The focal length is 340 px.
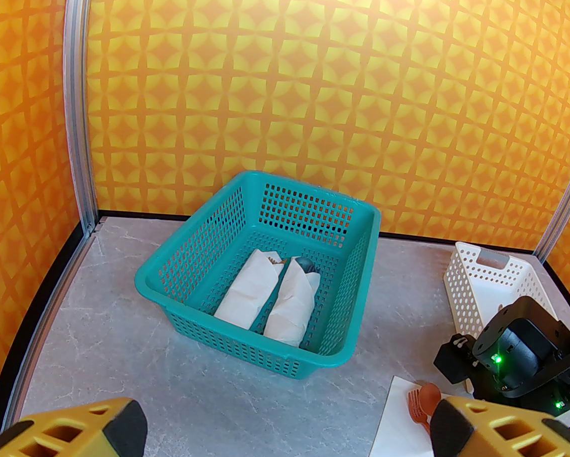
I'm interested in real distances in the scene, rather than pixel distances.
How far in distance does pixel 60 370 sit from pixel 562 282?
1.152 m

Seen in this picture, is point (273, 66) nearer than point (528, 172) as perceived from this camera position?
Yes

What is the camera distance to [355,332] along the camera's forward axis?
0.345 metres

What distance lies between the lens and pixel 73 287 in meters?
0.454

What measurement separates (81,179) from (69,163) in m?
0.043

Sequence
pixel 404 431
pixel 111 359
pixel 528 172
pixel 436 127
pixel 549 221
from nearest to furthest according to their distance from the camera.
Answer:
pixel 404 431
pixel 111 359
pixel 436 127
pixel 528 172
pixel 549 221

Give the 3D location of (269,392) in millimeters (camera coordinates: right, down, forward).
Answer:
(-19, 200, 378)

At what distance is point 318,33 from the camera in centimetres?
48.9

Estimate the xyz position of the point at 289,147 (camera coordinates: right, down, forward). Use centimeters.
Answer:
(0.8, -14.7, 60.6)

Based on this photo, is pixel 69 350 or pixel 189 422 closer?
pixel 189 422

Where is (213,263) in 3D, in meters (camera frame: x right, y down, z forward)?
(-0.115, 0.056, 0.532)

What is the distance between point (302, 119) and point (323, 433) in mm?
492

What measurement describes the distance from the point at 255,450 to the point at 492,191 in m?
0.719

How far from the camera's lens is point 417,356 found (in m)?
0.450

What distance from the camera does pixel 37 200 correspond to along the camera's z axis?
43.3 cm

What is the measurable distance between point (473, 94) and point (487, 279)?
0.379m

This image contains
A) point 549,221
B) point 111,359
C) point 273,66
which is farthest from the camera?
point 549,221

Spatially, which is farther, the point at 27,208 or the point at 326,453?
the point at 27,208

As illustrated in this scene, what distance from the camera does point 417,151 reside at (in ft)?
2.034

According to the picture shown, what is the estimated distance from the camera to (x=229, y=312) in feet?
1.434

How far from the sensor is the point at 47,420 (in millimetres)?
56

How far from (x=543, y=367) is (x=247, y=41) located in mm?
583

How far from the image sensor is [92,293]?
1.486 ft
